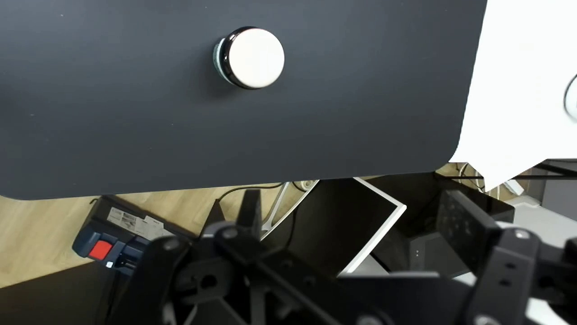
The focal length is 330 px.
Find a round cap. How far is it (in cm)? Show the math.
Location: (255, 52)
Edges: (243, 31), (269, 84)
Size in the image = √((269 − 243)² + (84 − 31)²) = 59 px
True size ≈ 5.4 cm
Depth = focal length × true size / size in the image = 330 × 5.4 / 59 = 30.2 cm
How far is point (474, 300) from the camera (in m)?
0.076
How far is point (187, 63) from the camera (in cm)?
40.6
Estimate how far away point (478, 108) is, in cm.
58.1
